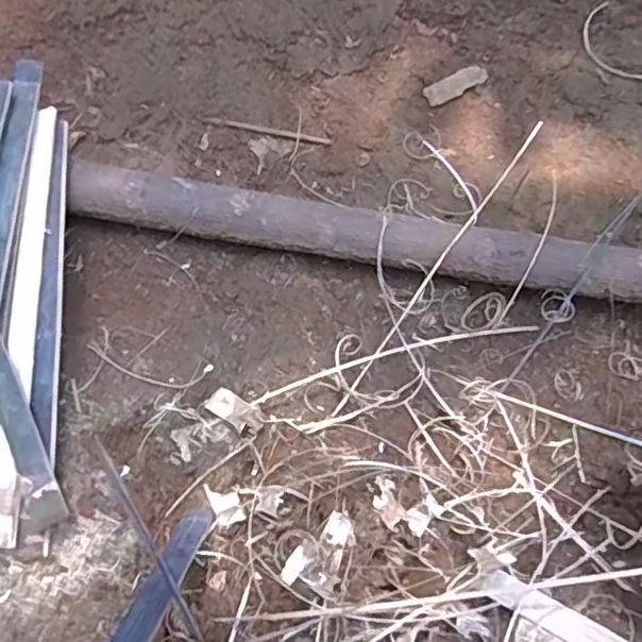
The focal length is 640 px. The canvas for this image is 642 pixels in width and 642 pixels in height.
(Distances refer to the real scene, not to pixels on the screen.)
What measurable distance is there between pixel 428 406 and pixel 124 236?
37.5 centimetres

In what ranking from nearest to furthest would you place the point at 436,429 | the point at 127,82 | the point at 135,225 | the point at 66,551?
the point at 66,551 < the point at 436,429 < the point at 135,225 < the point at 127,82

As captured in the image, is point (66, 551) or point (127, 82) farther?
point (127, 82)

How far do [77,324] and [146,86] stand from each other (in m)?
0.316

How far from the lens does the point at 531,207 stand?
2.455 feet

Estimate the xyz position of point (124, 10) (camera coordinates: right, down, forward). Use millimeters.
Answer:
(-252, -400, 825)

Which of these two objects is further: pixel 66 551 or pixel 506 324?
pixel 506 324

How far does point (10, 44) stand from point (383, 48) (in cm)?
47.1

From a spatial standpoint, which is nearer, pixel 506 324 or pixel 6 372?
pixel 6 372

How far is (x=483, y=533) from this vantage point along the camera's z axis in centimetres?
60.5

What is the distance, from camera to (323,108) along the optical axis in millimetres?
779

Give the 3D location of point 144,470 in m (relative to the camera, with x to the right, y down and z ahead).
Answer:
(-0.165, 0.139, 0.597)

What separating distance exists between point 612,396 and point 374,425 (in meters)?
0.255

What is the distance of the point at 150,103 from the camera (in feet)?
2.524

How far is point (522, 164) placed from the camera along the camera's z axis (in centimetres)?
76.2

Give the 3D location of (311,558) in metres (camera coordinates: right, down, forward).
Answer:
(-0.008, 0.210, 0.566)

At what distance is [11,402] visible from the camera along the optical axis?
57.6 centimetres

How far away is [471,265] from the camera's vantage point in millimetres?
653

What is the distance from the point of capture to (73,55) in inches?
31.61

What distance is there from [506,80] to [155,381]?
568 millimetres

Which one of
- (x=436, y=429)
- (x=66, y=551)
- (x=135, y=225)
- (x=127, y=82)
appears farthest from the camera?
(x=127, y=82)

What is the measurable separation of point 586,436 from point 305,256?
1.130 ft

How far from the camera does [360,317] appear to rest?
0.681 meters
